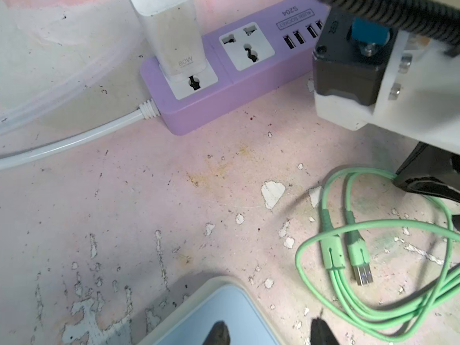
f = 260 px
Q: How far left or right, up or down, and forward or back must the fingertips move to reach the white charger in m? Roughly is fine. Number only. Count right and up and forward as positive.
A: -0.06, 0.10, 0.11
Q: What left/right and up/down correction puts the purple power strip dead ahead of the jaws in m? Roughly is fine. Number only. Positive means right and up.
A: -0.03, 0.05
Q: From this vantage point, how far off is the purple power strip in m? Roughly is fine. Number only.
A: 0.19
